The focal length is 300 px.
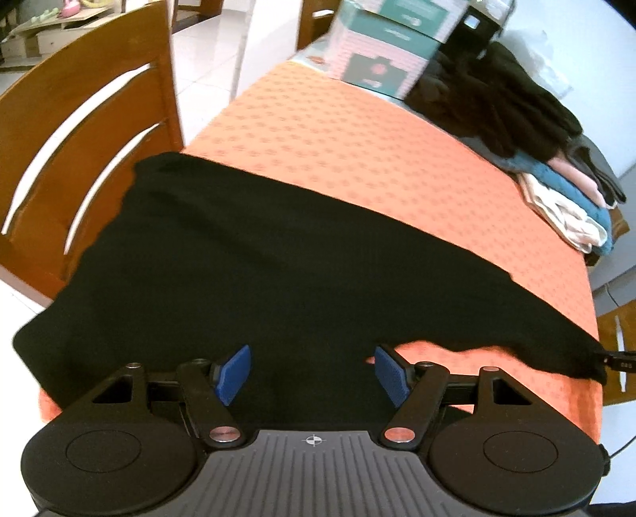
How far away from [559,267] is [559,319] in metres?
0.14

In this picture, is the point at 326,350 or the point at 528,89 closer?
the point at 326,350

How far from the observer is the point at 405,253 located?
296 mm

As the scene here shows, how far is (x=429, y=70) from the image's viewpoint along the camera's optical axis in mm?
442

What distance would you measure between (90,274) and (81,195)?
8.06 inches

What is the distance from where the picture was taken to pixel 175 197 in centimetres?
23.4

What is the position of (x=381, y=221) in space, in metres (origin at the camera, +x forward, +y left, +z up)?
(0.304, -0.070, 0.055)

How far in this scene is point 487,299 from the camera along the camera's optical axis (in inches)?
12.22

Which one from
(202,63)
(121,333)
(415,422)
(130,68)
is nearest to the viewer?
(415,422)

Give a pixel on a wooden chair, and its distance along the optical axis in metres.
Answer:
(80, 139), 0.265 metres

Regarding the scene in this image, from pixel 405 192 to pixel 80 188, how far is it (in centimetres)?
43.9

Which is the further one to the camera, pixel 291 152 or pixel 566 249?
pixel 566 249

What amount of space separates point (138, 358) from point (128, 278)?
2.52 inches

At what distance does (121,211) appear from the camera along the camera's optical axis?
0.721 ft

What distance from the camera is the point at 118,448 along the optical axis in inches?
1.78

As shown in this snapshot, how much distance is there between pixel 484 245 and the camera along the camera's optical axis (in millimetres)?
363

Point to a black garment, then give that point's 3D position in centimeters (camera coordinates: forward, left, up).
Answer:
(247,263), at (23.4, 5.5, 0.8)

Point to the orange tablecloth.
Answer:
(358, 143)

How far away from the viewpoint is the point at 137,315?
0.19 m

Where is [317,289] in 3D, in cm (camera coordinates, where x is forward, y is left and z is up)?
(24.4, -0.1, -1.4)
